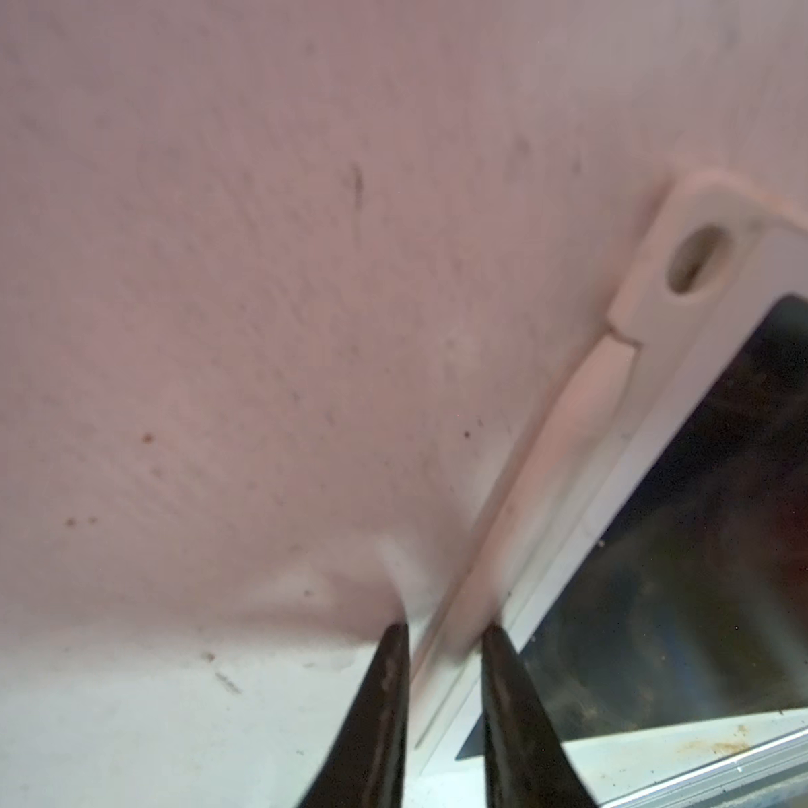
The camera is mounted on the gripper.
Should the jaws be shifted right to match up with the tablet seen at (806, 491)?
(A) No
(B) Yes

(B) Yes

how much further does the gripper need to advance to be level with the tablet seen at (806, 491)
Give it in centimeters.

1.0cm

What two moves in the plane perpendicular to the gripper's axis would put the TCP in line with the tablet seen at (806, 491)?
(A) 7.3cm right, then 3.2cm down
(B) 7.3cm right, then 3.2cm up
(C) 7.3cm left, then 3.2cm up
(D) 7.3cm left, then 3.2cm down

(B) 7.3cm right, then 3.2cm up

